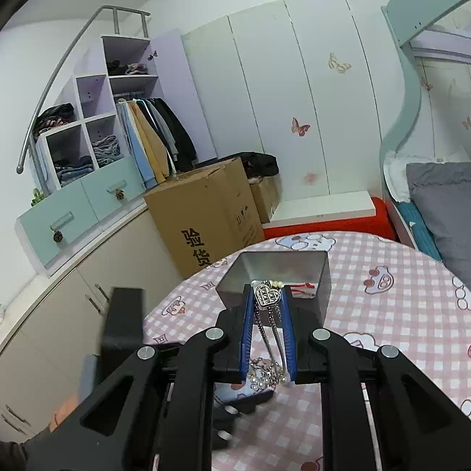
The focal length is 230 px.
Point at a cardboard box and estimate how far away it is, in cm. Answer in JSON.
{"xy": [204, 213], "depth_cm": 94.6}
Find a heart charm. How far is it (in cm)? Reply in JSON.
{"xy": [267, 296], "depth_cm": 11.2}
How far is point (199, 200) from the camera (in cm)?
91.1
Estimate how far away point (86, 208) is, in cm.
79.0
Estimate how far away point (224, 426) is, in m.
0.121
